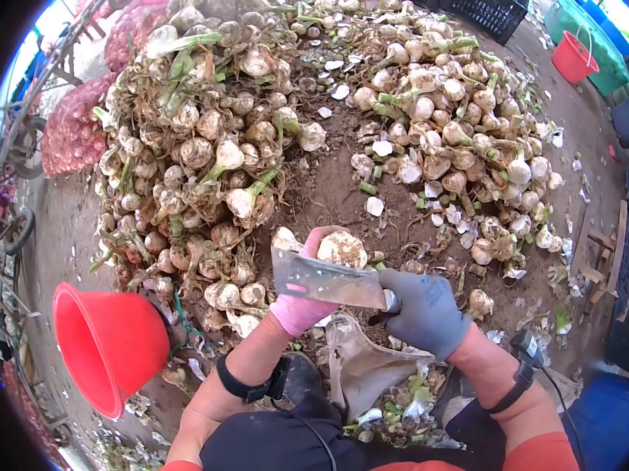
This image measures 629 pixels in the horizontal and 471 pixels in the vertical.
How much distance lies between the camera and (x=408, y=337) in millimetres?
230

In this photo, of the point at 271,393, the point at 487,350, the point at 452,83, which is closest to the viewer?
the point at 487,350

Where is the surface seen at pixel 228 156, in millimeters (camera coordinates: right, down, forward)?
(-143, -127, 362)

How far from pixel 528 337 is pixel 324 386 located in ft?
1.311

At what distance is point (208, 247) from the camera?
0.375 metres

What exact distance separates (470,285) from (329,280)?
15.59 inches

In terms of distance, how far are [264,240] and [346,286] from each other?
296mm

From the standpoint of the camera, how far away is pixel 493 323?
0.436m

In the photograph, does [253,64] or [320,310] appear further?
[253,64]

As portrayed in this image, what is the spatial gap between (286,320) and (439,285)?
0.172m

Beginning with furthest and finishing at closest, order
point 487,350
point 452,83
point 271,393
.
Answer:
1. point 452,83
2. point 271,393
3. point 487,350

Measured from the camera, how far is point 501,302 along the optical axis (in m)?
0.440

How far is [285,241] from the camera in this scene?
454 millimetres

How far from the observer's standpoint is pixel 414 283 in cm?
23.6

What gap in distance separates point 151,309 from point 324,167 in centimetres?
54.9

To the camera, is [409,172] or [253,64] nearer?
[253,64]

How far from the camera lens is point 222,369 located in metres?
0.242

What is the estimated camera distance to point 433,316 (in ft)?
0.721

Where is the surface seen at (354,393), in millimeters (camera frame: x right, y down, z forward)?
(76, 329, 418)

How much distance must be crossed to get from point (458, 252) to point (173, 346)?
73.6 cm

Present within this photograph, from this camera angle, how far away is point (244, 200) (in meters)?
0.399

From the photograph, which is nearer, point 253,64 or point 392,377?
point 253,64

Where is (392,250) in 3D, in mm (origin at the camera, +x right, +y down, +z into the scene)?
(157, 31, 471)
